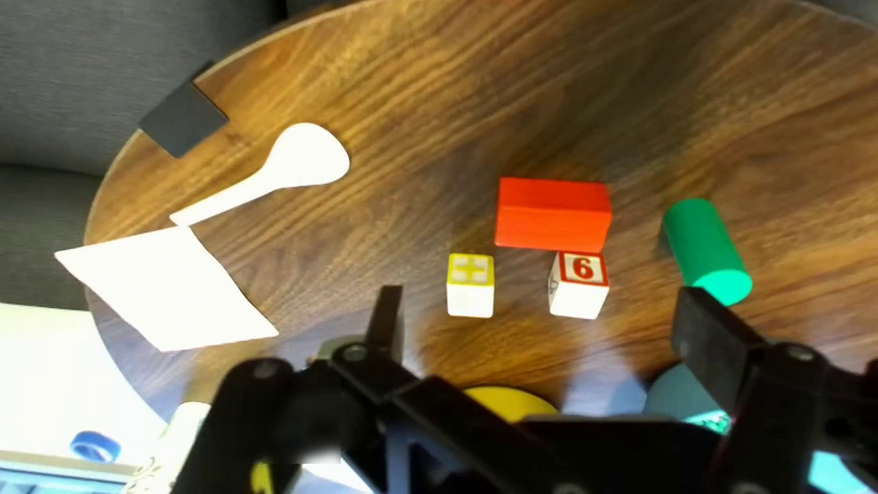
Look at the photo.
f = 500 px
- Okay, and how long is the red rectangular block?
Options: 0.099m | 0.060m | 0.164m
- 0.060m
- Need depth of the white-and-red lettered cube seen at (577, 278) from the camera.
Options: 0.306m | 0.191m
- 0.306m
- Edge to edge, how wide is the red rectangular block?
Options: 0.039m | 0.174m | 0.019m | 0.083m
- 0.039m
- Quick one: depth of the green cylinder?
Options: 0.177m | 0.255m | 0.367m | 0.122m
- 0.255m
- How far into the scene is the red rectangular block, counting from the camera?
Options: 0.266m | 2.013m | 1.026m | 0.523m
- 0.266m
